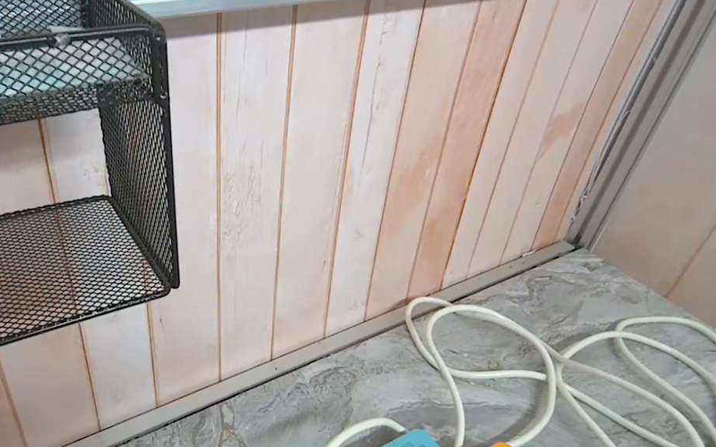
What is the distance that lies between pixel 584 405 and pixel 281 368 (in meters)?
0.33

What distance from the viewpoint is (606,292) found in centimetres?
79.9

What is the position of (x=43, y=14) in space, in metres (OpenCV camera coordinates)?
(-0.170, -0.107, 0.268)

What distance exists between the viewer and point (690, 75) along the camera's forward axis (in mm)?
797

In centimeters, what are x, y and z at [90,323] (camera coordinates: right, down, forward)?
(-23.9, 8.3, 42.6)

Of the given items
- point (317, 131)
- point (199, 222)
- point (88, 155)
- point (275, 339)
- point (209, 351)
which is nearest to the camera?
point (88, 155)

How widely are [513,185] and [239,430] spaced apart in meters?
0.47

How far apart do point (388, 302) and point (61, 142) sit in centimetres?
46.3

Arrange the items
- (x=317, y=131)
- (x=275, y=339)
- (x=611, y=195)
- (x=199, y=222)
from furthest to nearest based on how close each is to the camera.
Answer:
1. (x=611, y=195)
2. (x=275, y=339)
3. (x=317, y=131)
4. (x=199, y=222)

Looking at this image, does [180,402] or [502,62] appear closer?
[180,402]

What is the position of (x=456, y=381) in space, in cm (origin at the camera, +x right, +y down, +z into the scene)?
(10.3, 16.7, 60.9)

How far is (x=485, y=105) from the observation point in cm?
64.9

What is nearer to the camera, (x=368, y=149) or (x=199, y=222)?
(x=199, y=222)

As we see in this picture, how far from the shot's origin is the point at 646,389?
0.66 metres

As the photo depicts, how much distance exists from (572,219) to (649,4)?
0.29 metres

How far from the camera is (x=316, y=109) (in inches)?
19.44

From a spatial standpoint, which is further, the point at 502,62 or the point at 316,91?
the point at 502,62

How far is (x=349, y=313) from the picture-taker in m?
0.67

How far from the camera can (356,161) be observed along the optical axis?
55.6cm

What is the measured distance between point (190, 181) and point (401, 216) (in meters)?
0.28

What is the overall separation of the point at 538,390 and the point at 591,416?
5.3 centimetres

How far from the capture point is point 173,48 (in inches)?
14.98

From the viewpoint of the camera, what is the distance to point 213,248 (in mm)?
483
